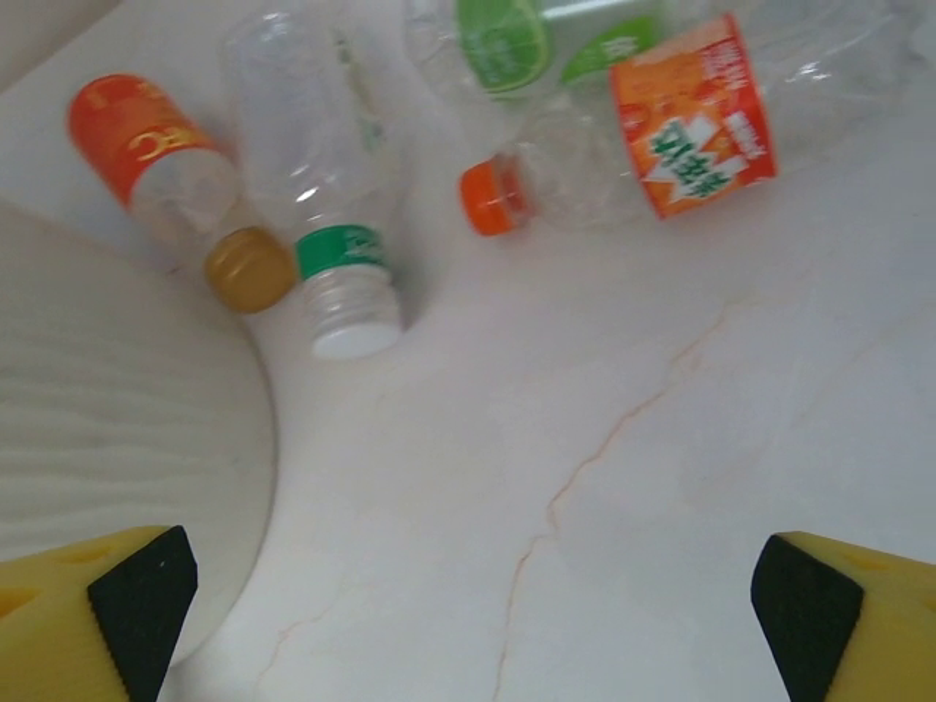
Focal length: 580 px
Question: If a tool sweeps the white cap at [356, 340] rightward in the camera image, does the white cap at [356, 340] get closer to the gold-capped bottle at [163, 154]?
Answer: No

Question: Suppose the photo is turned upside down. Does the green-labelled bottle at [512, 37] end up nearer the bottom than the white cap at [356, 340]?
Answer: Yes

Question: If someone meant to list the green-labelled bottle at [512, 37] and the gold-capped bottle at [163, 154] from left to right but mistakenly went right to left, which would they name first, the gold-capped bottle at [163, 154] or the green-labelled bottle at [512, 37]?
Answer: The green-labelled bottle

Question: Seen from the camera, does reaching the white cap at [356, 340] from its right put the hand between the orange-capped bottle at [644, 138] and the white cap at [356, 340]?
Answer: Yes

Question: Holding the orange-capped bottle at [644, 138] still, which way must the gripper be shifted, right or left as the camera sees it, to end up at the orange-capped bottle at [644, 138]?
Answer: Right

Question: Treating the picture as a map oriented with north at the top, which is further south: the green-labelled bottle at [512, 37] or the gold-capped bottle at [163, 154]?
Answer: The gold-capped bottle

